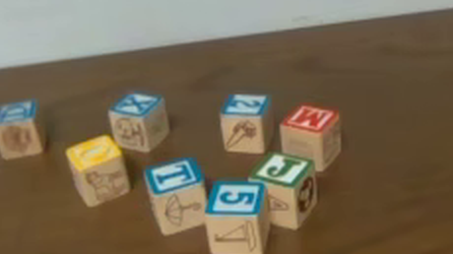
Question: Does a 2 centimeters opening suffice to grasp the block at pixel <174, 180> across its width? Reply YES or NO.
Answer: NO

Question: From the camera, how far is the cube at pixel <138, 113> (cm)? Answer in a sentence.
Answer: The cube at pixel <138, 113> is at a depth of 44 centimeters.

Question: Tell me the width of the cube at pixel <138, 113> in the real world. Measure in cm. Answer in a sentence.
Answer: The estimated width of the cube at pixel <138, 113> is 4 centimeters.

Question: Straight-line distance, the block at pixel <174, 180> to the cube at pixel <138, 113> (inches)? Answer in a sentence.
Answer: The 3D distance between the block at pixel <174, 180> and the cube at pixel <138, 113> comes to 4 inches.

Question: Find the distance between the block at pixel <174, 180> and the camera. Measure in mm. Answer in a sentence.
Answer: The depth of the block at pixel <174, 180> is 371 millimeters.

